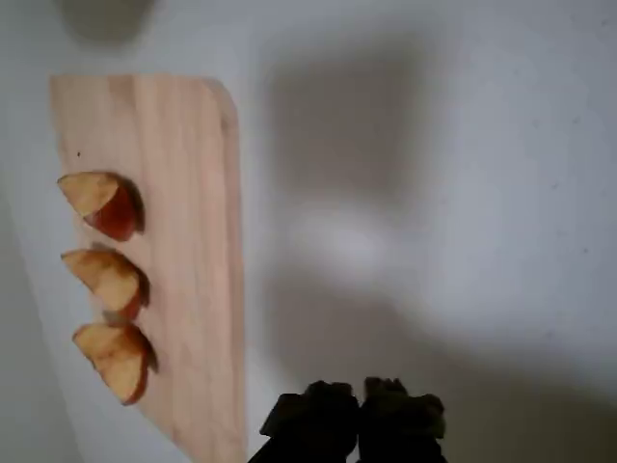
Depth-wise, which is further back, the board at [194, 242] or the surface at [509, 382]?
The board at [194, 242]
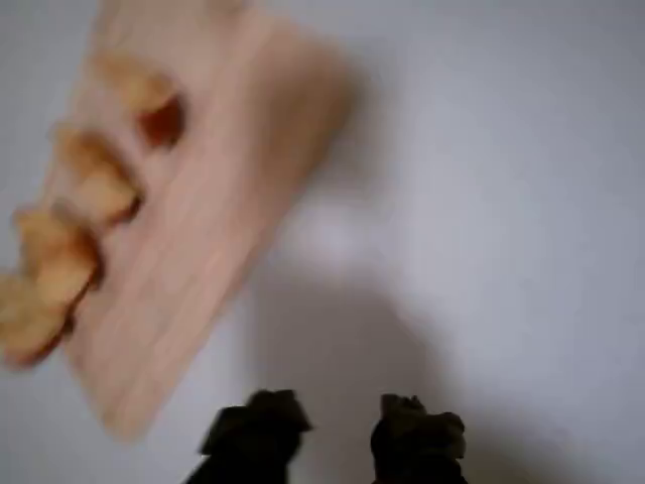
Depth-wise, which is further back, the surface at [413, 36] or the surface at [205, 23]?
The surface at [205, 23]
